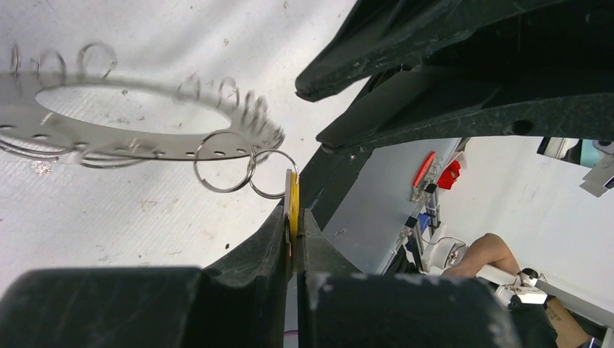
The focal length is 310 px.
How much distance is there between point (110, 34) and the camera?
7.96 inches

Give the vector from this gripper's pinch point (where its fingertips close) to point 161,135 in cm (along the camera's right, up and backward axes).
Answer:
(-11.2, 5.1, -10.4)

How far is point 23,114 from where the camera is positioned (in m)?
0.18

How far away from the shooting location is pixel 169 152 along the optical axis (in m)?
0.26

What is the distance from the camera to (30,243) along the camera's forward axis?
0.21m

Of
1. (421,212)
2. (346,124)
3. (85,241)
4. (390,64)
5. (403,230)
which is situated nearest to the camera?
(390,64)

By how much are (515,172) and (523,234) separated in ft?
1.55

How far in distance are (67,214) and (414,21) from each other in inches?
9.79

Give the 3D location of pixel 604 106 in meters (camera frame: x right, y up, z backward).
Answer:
(0.104, 0.025, -0.107)

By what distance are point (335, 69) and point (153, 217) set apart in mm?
226

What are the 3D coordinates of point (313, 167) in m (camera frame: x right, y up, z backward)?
(0.011, 0.015, -0.429)

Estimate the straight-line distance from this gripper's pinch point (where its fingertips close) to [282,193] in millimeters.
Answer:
251

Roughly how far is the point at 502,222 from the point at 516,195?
0.23 metres

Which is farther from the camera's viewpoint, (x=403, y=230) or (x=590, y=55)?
(x=403, y=230)

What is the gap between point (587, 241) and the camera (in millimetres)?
1981

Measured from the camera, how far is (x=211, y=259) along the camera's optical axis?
34.5 cm

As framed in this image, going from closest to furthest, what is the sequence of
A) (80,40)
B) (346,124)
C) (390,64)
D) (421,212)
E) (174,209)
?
(390,64) < (346,124) < (80,40) < (174,209) < (421,212)

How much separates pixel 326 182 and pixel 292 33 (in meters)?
0.22

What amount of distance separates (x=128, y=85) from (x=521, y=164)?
2.76 m

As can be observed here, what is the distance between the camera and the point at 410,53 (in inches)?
4.29

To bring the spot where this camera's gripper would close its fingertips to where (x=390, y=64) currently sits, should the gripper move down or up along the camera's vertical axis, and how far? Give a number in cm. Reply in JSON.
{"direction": "up", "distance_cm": 5.8}

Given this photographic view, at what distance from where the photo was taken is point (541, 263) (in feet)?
6.89

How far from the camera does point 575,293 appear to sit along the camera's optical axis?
1961mm

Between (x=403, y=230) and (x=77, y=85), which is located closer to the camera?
(x=77, y=85)

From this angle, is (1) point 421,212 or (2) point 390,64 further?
(1) point 421,212

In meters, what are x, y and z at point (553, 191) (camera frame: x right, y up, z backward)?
(1.742, -0.096, -2.171)

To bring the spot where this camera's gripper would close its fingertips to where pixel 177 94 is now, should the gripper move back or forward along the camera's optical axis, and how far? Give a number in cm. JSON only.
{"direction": "forward", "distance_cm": 10.2}
